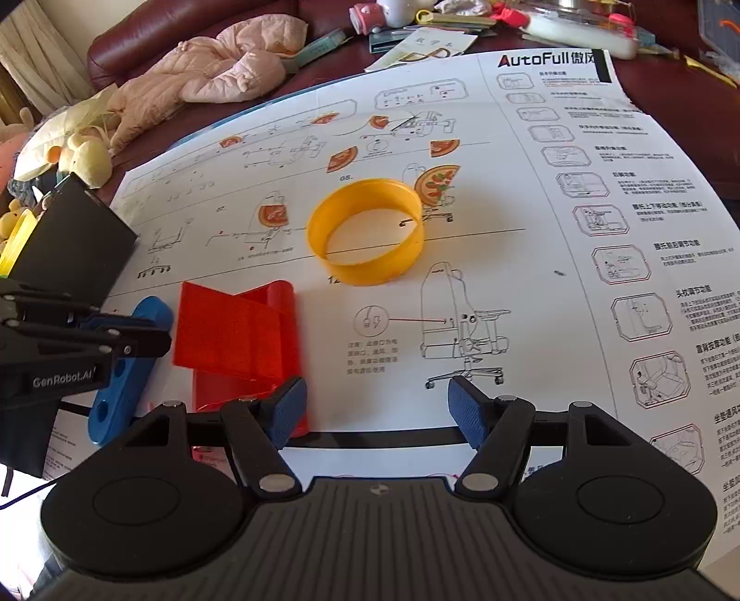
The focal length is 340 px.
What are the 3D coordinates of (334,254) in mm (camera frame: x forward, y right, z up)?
(243, -32, 32)

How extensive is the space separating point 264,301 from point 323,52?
0.741 metres

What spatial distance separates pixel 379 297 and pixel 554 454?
137mm

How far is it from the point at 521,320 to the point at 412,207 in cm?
10.7

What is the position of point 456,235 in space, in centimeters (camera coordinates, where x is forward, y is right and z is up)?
(22.8, 5.2, 4.4)

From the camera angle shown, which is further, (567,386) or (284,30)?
(284,30)

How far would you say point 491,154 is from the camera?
268 millimetres

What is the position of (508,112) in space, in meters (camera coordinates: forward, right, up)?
(0.298, 0.130, 0.190)

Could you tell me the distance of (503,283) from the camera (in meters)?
0.201

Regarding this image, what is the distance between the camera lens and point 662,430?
5.13 inches

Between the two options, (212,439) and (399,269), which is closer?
(212,439)

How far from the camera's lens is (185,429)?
0.073 m

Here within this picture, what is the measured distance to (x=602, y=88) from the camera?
0.298 m

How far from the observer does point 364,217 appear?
0.256 metres

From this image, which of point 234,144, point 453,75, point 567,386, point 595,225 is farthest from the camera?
point 234,144

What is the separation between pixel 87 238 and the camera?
0.259 m

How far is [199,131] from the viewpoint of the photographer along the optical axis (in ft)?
1.553

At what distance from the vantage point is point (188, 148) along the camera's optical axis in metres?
0.433

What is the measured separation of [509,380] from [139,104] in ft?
3.087

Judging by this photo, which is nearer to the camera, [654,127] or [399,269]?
[399,269]

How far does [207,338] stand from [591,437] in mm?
168

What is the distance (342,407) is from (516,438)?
0.123 metres

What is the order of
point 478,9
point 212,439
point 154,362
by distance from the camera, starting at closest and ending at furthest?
point 212,439 < point 154,362 < point 478,9
